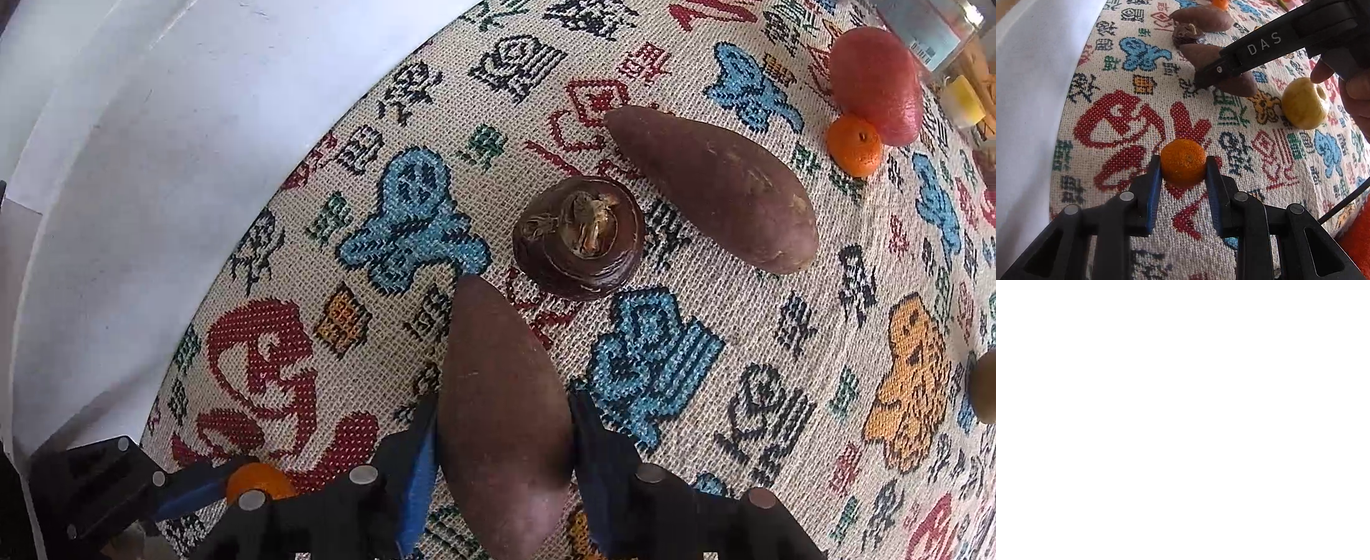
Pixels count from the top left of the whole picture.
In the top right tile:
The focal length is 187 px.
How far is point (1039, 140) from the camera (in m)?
0.094
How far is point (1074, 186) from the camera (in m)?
0.112
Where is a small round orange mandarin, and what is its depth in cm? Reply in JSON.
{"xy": [1183, 166], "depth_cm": 10.2}
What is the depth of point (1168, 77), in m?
0.190
